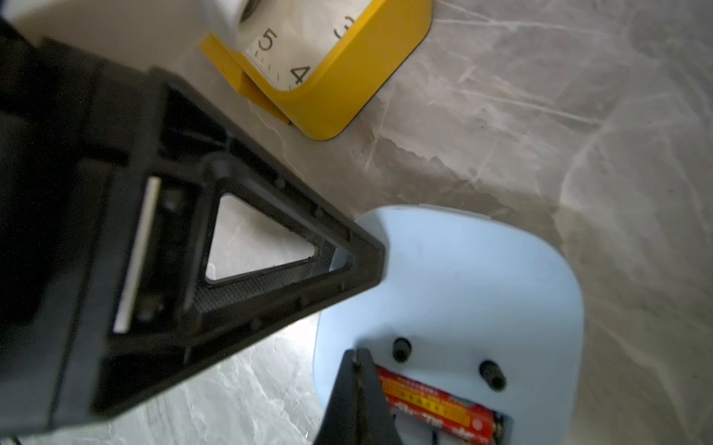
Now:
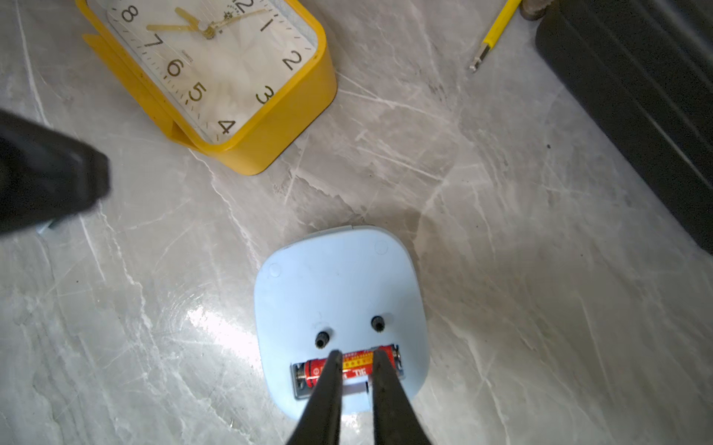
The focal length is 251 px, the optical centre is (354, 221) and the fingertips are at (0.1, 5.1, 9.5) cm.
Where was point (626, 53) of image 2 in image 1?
out of view
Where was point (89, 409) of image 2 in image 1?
[169, 393]
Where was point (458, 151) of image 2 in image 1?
[630, 77]
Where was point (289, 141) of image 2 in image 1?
[372, 91]
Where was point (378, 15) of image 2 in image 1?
out of view
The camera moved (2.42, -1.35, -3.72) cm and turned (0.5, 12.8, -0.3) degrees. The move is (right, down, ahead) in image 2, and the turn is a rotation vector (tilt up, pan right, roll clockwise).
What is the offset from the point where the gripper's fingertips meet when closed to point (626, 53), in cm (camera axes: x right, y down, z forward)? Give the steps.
Match in image 1: out of view, so can't triangulate
Depth by eye ≈ 13.4 cm
Right of the camera ≈ 14.6 cm
Down from the camera ≈ -8.4 cm
From the fingertips = (right, down, depth) - fingertips = (14.6, -8.4, 13.4) - (0.1, 5.1, 9.5) = (14.5, -13.5, 3.9) cm
Between the fingers? no
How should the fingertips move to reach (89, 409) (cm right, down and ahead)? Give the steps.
Match in image 1: (169, 393)
Lens distortion: small
Without the rotation = (169, 393) rotated by (-0.5, -12.8, 0.3) degrees = (60, 436)
Parallax in x = 60 - 89 = -29 px
Pixels from centre = 60 - 354 = -294 px
Depth = (focal length · move right - pixels from centre · move ahead) / parallax = (251 · 2.42 - (-294) · (-3.72)) / (-29) = (607.42 - 1093.68) / (-29) = -486.26 / (-29) = 16.8 cm
Right of the camera ≈ -17.8 cm
Down from the camera ≈ 11.8 cm
From the fingertips = (right, down, depth) - fingertips = (-17.8, 11.8, 16.8) - (0.1, 5.1, 9.5) = (-17.9, 6.7, 7.3) cm
Between the fingers? no
